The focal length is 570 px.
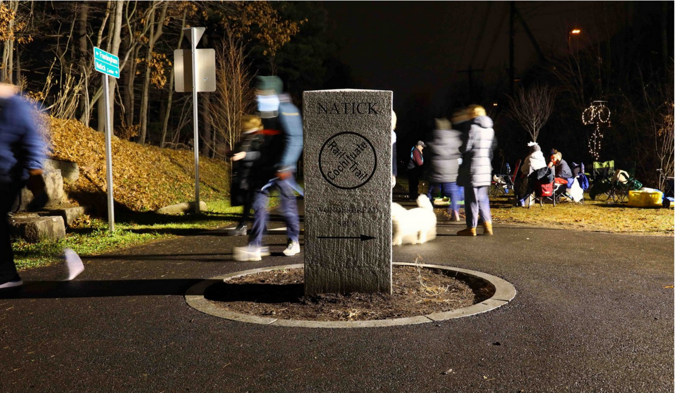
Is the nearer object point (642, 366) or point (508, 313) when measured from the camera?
point (642, 366)

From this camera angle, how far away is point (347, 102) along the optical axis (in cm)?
462

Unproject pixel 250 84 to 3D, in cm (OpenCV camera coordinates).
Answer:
(-452, -562, 2850)

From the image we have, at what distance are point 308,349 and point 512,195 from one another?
1476 centimetres

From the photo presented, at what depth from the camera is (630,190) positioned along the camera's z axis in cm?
1403

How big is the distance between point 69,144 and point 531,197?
11.3m

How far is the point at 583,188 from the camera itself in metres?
16.9

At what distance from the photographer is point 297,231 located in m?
6.91

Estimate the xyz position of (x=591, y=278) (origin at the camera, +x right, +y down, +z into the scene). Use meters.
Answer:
(2.50, 0.81, 5.70)

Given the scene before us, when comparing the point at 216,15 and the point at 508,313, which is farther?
the point at 216,15

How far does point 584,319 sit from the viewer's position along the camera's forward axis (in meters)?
4.24

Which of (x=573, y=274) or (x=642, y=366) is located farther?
(x=573, y=274)

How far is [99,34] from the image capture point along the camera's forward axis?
19391 millimetres

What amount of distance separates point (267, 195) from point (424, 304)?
261 cm

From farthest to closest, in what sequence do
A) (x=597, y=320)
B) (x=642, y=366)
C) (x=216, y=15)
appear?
1. (x=216, y=15)
2. (x=597, y=320)
3. (x=642, y=366)

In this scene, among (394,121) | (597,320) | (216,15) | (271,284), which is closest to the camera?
(597,320)

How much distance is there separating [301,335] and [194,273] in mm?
2527

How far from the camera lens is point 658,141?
55.2 feet

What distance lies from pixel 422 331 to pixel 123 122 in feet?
71.2

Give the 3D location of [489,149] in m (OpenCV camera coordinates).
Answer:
(2.21, -0.69, 8.47)

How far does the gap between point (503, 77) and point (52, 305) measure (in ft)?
180

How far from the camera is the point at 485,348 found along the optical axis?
11.9 ft

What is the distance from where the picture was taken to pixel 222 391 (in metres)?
3.03
